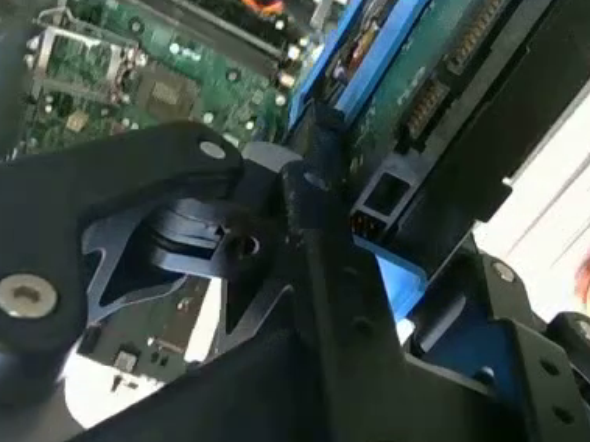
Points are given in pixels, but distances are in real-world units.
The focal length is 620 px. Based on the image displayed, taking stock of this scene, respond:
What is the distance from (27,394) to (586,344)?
95 millimetres

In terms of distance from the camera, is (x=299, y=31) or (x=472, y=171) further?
(x=299, y=31)

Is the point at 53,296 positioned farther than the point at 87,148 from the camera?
No

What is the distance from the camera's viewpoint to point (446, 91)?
0.114m

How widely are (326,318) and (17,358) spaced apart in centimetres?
3.7

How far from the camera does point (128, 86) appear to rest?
1.520 ft

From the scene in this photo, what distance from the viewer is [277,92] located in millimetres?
449

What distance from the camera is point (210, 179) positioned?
0.364 feet

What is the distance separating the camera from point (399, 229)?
128mm

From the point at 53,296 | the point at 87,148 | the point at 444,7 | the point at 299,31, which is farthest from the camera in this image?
the point at 299,31

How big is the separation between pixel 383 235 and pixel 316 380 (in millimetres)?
59

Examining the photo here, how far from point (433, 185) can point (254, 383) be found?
0.197 feet

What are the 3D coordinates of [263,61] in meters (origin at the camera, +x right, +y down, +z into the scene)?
(-0.021, -0.112, 0.431)

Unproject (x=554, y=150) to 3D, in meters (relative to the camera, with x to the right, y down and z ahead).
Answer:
(0.204, -0.055, 0.469)

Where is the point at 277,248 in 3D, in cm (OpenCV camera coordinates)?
(-0.3, 0.5, 10.9)

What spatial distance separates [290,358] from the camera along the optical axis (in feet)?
0.274

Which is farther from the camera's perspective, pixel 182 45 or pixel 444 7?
pixel 182 45

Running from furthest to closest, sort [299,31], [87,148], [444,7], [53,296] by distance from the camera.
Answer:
[299,31] → [444,7] → [87,148] → [53,296]

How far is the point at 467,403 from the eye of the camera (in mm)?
88

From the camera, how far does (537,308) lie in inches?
21.98

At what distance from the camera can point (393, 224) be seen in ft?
0.420

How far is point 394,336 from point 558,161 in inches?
17.24

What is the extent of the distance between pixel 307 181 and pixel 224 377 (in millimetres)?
51
